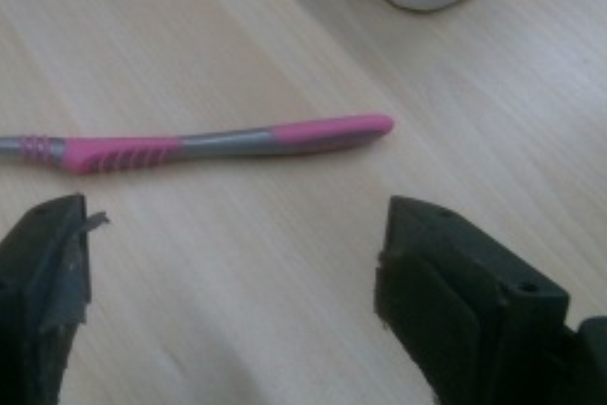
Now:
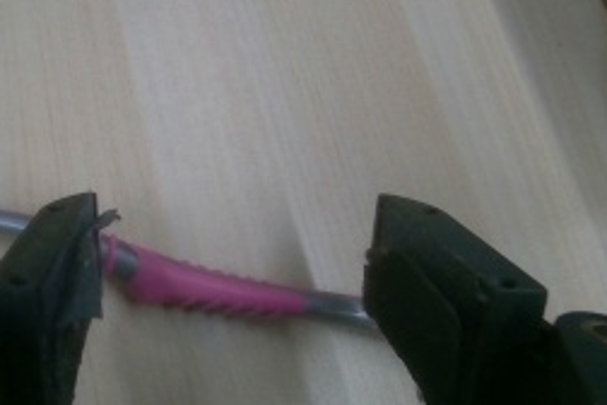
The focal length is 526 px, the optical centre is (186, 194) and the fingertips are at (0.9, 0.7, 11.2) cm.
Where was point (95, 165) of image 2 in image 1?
[20, 108]
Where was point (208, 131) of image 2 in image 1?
[91, 73]
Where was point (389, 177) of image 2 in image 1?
[220, 71]
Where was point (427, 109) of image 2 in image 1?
[233, 29]
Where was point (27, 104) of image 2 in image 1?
out of view
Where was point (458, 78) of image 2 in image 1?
[248, 8]
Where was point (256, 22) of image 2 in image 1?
[105, 7]
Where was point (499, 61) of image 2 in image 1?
out of view
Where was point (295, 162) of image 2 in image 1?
[154, 78]
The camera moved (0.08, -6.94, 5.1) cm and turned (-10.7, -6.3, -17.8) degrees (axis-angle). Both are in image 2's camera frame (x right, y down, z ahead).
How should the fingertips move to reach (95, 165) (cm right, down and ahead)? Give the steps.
Match in image 1: (20, 108)
Lens distortion: small
Without the rotation = (20, 108) rotated by (10.7, 6.3, 17.8) degrees = (124, -32)
Parallax in y = -32 - 165 = -197 px
Pixels from centre = -32 - 194 = -226 px
Depth = (focal length * move down - pixels from centre * move ahead) / parallax = (526 * (-6.94) - (-226) * 5.1) / (-197) = (-3650.44 - (-1152.6)) / (-197) = -2497.84 / (-197) = 12.7 cm
Right of the camera = (x - centre x) * depth / focal length = (95 - 186) * 12.7 / 526 = -2.2 cm
Down from the camera = (y - centre y) * depth / focal length = (165 - 194) * 12.7 / 526 = -0.7 cm
From the fingertips = (right, down, depth) - fingertips = (-2.2, -0.7, 12.7) - (0.9, 0.7, 11.2) = (-3.1, -1.4, 1.5) cm
Between the fingers? no
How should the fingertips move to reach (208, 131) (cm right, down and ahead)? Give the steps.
Match in image 1: (91, 73)
Lens distortion: small
Without the rotation = (91, 73) rotated by (10.7, 6.3, 17.8) degrees = (204, -49)
Parallax in y = -49 - 131 = -180 px
Pixels from centre = -49 - 194 = -243 px
Depth = (focal length * move down - pixels from centre * move ahead) / parallax = (526 * (-6.94) - (-243) * 5.1) / (-180) = (-3650.44 - (-1239.3)) / (-180) = -2411.14 / (-180) = 13.4 cm
Right of the camera = (x - centre x) * depth / focal length = (208 - 186) * 13.4 / 526 = 0.6 cm
Down from the camera = (y - centre y) * depth / focal length = (131 - 194) * 13.4 / 526 = -1.6 cm
From the fingertips = (right, down, depth) - fingertips = (0.6, -1.6, 13.4) - (0.9, 0.7, 11.2) = (-0.3, -2.3, 2.2) cm
Between the fingers? no
